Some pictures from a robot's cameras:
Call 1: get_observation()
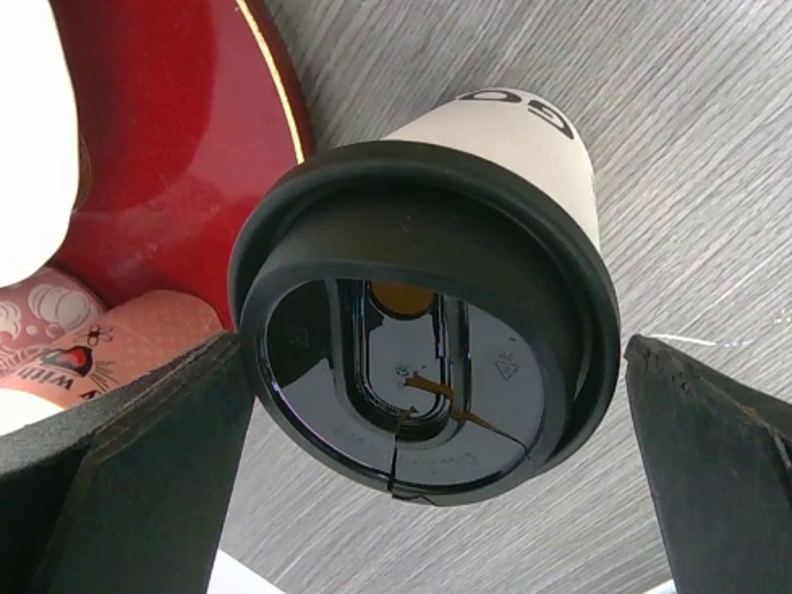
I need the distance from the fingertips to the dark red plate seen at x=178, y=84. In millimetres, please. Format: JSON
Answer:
{"estimate_mm": 168}
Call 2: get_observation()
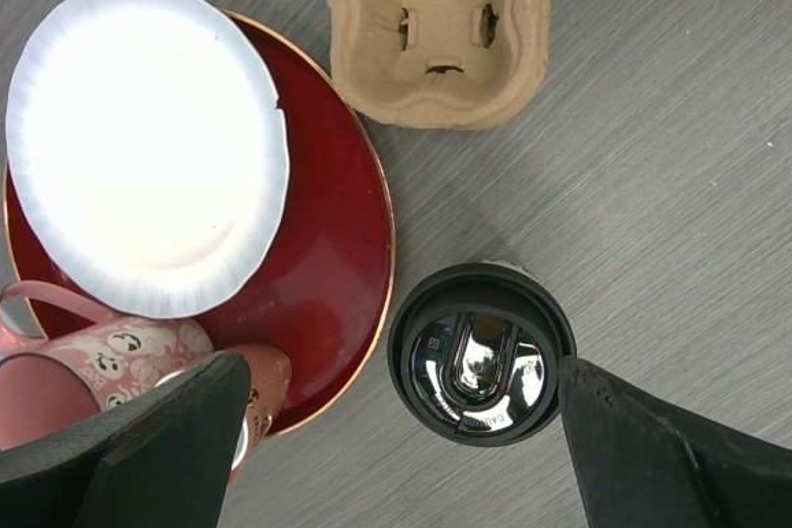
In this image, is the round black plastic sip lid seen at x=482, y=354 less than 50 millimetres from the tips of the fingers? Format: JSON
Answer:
{"estimate": false}
